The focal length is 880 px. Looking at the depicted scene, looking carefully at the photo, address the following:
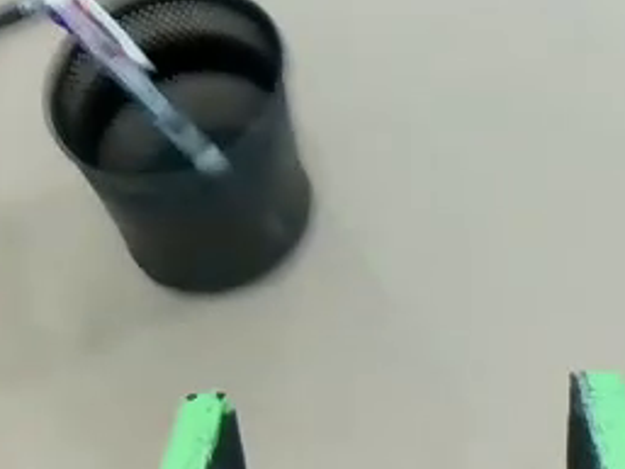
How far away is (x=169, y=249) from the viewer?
1.038ft

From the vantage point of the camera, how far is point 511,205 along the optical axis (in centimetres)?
35.7

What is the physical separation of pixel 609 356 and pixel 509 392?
43 millimetres

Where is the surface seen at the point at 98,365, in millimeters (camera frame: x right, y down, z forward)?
(-86, 52, 343)

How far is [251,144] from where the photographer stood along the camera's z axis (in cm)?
27.1

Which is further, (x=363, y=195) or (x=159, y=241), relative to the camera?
(x=363, y=195)

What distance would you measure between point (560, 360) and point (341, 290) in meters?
0.090

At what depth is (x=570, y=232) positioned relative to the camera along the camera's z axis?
1.149 feet

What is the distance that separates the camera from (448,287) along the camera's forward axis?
0.345m

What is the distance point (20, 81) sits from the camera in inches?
15.97

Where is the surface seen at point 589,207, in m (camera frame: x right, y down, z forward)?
(0.115, -0.011, 0.354)

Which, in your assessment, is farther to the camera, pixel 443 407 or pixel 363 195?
pixel 363 195

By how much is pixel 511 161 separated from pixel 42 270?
0.671ft

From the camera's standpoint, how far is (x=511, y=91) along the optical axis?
381mm

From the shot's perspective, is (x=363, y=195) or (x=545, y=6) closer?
(x=363, y=195)

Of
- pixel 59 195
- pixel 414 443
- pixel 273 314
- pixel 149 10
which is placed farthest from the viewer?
pixel 59 195

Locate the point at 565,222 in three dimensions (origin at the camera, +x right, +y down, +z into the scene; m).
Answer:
(0.104, -0.005, 0.353)

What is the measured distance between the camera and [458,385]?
1.077ft

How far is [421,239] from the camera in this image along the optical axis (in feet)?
1.163

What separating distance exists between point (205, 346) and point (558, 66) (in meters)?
0.199

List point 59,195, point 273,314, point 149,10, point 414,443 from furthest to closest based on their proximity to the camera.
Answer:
point 59,195 → point 273,314 → point 414,443 → point 149,10

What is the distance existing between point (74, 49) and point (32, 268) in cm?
11.6

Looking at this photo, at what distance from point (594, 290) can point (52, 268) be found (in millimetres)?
224
